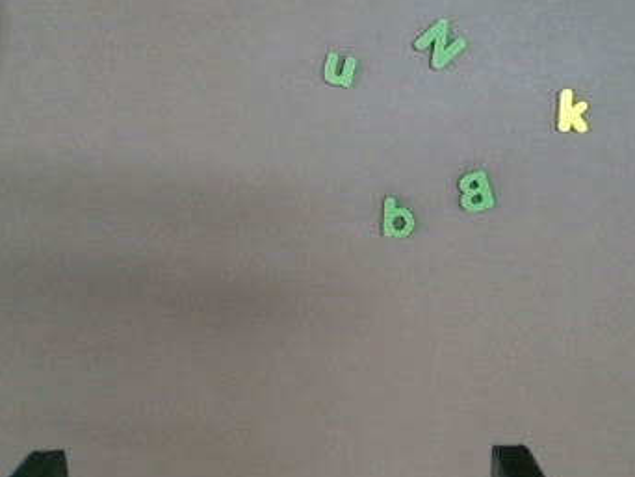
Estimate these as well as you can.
Depth to point column 372, row 86, please.
(A) 23.6 cm (B) 36.7 cm (C) 88.6 cm (D) 57.0 cm
D
Depth to point column 513, row 372, please.
(A) 15.3 cm (B) 30.5 cm (C) 60.7 cm
C
Depth to point column 593, row 377, please.
(A) 60.5 cm (B) 424.9 cm (C) 115.8 cm (D) 221.9 cm
A
Depth to point column 593, row 45, please.
(A) 55.6 cm (B) 25.3 cm
A
